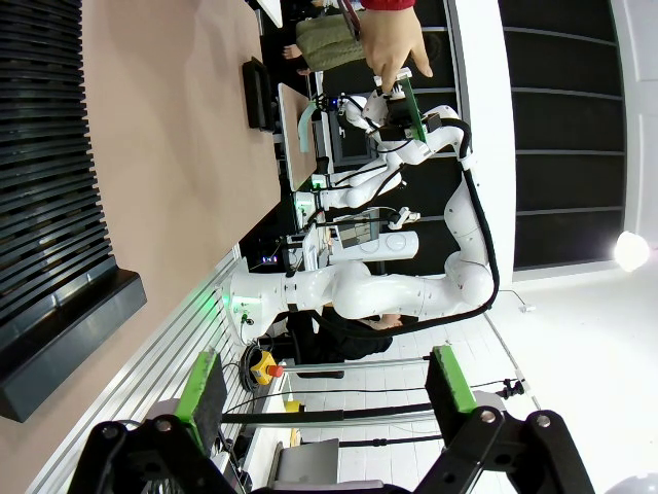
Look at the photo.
Does the camera see the point at (x=58, y=399) from a shorter distance than the point at (x=224, y=33)? (Y/N) -> Y.
Who is nearer to the camera, the point at (x=523, y=51) or the point at (x=217, y=23)? -> The point at (x=217, y=23).
Can you measure the point at (x=294, y=157) to the point at (x=224, y=33)? -> About 4.6 ft.
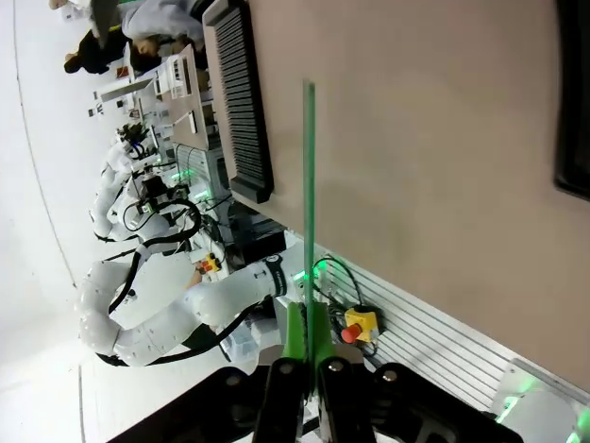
Does the camera see the point at (x=569, y=191) from a shorter distance than the point at (x=398, y=230)? (Y/N) -> Y.
Who is nearer to the camera, the point at (x=40, y=356) or the point at (x=72, y=393)? -> The point at (x=72, y=393).
Can you measure the point at (x=561, y=274) to the point at (x=55, y=171)? -> About 16.3 ft.
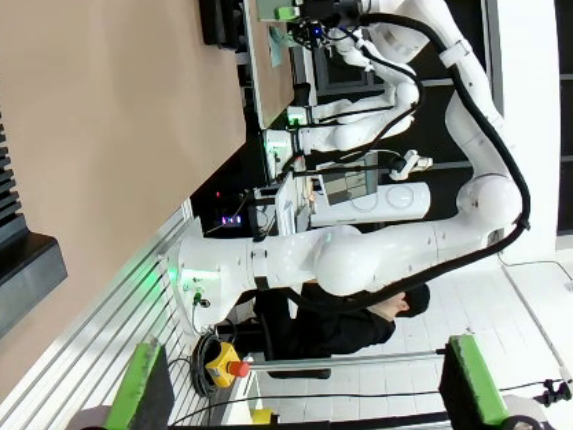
Does the camera see the point at (x=206, y=392) from a shorter distance than the point at (x=564, y=307)? (Y/N) -> Y.
Who is nearer to the camera, the point at (x=265, y=50) or the point at (x=179, y=135)? -> The point at (x=179, y=135).
Can you measure the point at (x=359, y=272) to the point at (x=206, y=392)? -> About 1.5 ft.
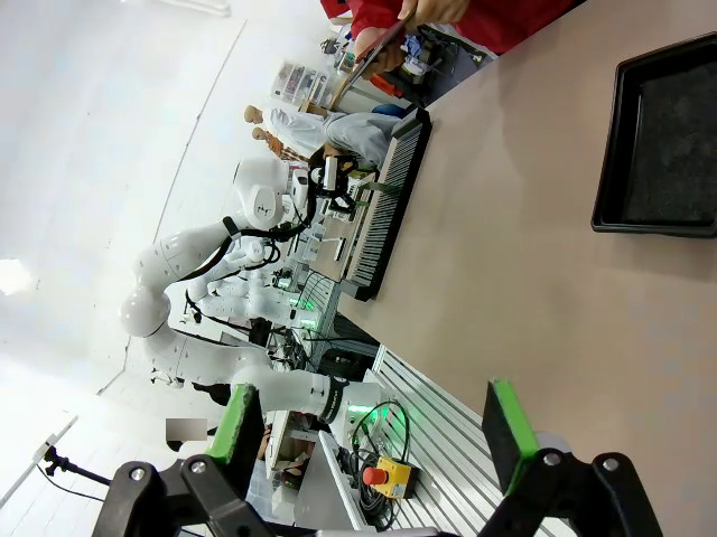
Does the camera see the point at (x=84, y=170) from a shorter distance than the point at (x=264, y=382)? (Y/N) -> N.
Who is nearer to the camera, the point at (x=569, y=105) or the point at (x=250, y=499)? -> The point at (x=569, y=105).
Can you measure the point at (x=466, y=64) to the point at (x=84, y=170)? -> About 15.2 ft.
